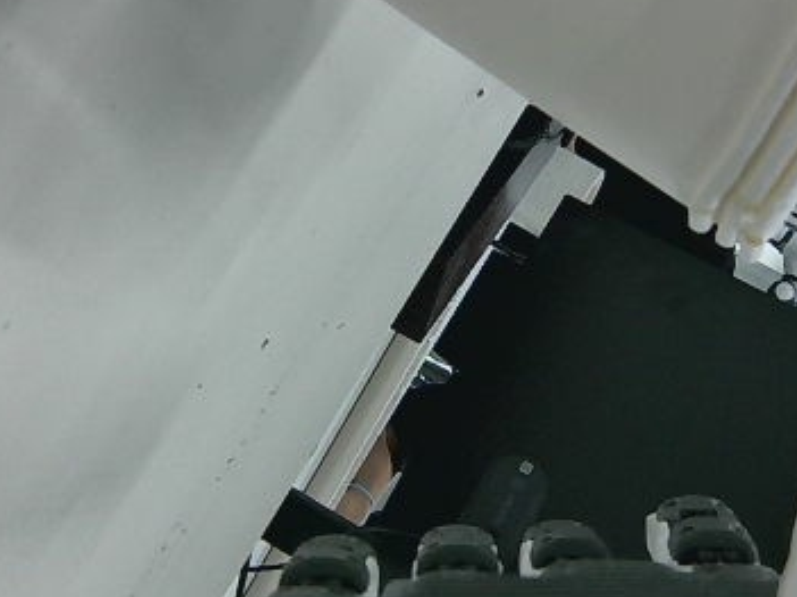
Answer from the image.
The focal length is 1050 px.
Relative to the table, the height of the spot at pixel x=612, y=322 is 0.09 m.
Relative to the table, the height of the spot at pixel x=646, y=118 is 0.09 m.
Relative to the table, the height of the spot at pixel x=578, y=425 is 0.10 m.
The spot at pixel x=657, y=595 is 0.12 m above the table.
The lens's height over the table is 0.10 m.
